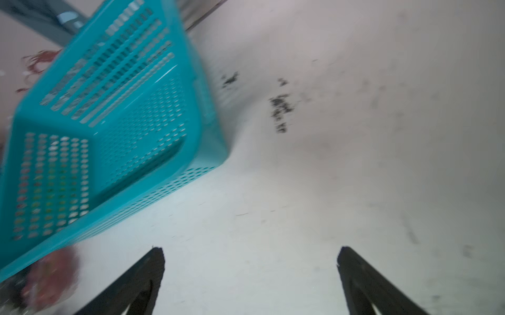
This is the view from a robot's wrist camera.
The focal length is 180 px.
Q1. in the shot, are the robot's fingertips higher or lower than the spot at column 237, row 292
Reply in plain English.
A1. The robot's fingertips are higher in the shot.

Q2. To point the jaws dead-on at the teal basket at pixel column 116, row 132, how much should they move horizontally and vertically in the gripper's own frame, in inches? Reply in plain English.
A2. Shift 10.3 in left and 1.1 in down.

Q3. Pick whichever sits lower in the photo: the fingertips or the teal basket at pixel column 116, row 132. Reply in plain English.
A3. The fingertips are lower in the photo.

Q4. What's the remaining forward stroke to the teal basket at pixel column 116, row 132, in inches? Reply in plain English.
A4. About 10.2 in, forward only.

